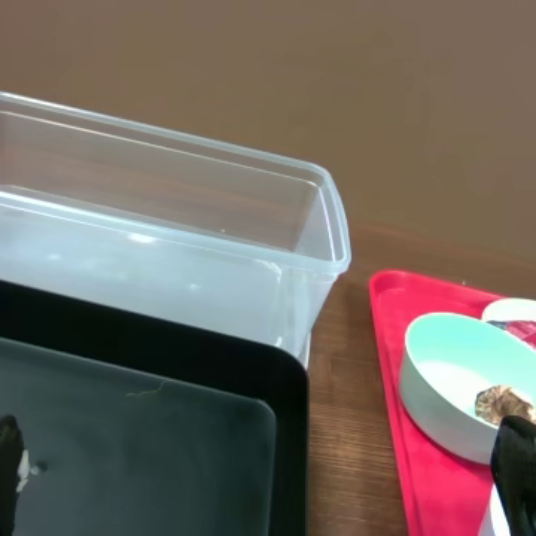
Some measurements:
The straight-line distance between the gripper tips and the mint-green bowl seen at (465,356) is 33 cm.
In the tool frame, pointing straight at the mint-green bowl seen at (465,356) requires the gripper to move down.
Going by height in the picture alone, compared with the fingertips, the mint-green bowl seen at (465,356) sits higher.
